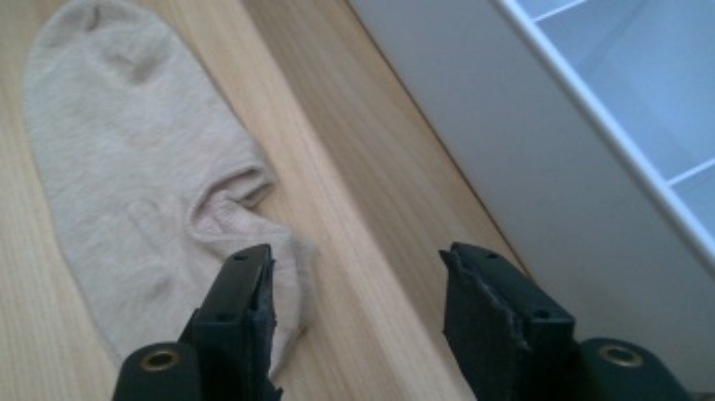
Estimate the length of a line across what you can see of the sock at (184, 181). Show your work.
Physical span ≈ 8.9 cm
Edges: (60, 245), (257, 144)
Span in the image = √((257 - 60)² + (245 - 144)²) = 221 px
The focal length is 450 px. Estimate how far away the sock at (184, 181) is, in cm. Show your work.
Depth = focal length × physical span / span in the image = 450 × 8.9 / 221 = 18.1 cm
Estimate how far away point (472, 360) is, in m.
0.088
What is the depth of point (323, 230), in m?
0.177
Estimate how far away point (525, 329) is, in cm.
7.0
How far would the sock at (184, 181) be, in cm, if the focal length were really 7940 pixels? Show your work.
Depth = focal length × physical span / span in the image = 7940 × 8.9 / 221 = 319.8 cm
